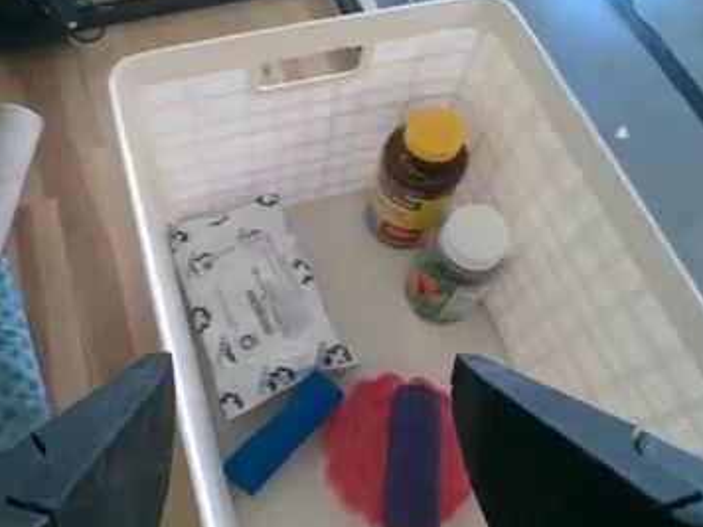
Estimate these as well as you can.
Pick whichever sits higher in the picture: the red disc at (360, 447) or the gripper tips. The gripper tips.
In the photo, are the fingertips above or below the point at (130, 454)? Above.
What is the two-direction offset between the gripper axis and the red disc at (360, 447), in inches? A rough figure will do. Right 3 in; down 10 in.
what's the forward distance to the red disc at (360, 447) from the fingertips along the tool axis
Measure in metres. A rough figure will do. 0.33 m.
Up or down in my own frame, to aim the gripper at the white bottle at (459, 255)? Down.
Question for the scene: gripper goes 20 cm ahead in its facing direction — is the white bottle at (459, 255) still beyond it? Yes.
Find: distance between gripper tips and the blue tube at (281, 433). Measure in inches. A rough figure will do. 17 in.
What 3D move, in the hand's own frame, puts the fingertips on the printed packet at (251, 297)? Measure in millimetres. Left 20 mm; down 157 mm; forward 400 mm.
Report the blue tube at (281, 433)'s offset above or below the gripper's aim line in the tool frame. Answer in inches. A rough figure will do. Down 10 in.
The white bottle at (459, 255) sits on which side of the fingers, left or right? Right.
